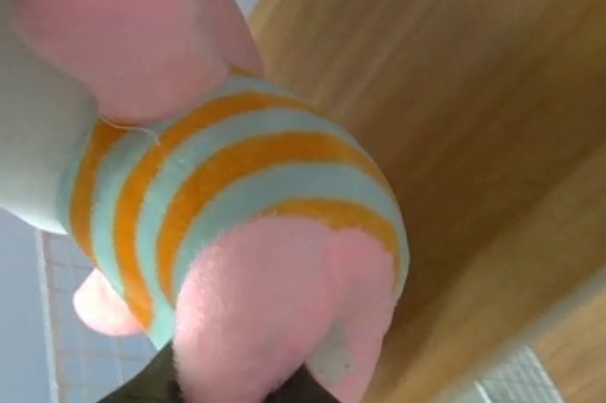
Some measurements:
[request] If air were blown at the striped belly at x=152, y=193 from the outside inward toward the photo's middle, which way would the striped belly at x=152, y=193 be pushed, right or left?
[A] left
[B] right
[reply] [B] right
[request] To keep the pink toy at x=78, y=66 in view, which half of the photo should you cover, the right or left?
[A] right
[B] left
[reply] [A] right
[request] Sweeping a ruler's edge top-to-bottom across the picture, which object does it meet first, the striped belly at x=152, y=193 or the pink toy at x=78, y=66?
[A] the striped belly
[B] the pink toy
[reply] [B] the pink toy
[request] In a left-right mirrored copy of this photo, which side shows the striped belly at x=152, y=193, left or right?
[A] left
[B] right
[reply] [B] right
